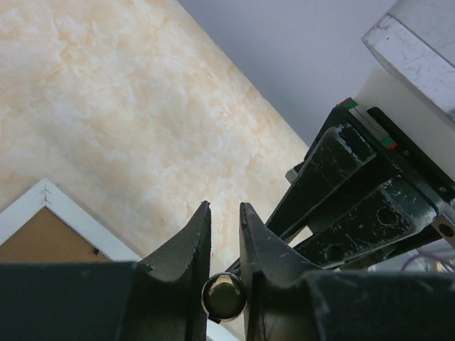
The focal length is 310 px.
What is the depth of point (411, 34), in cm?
8.9
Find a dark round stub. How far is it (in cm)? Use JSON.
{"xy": [225, 291], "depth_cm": 10.0}
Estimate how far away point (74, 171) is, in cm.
30.7
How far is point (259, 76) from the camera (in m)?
0.61
